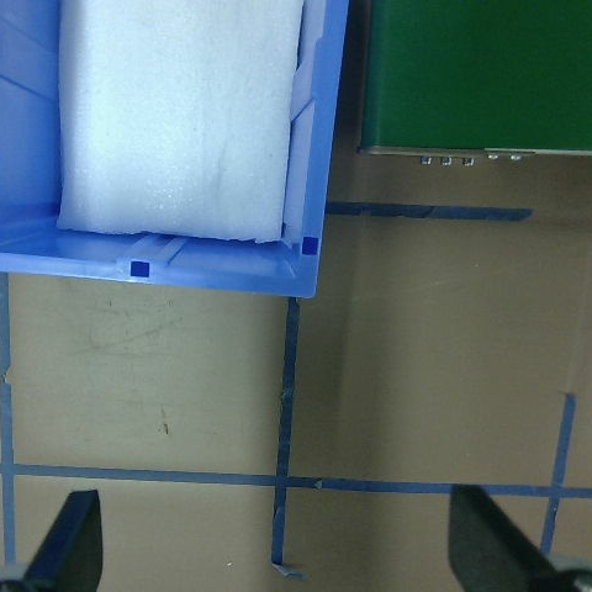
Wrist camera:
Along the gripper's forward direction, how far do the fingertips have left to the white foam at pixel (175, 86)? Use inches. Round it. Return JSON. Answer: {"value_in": 10}
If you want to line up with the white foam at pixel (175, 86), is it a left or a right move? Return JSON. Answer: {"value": "left"}
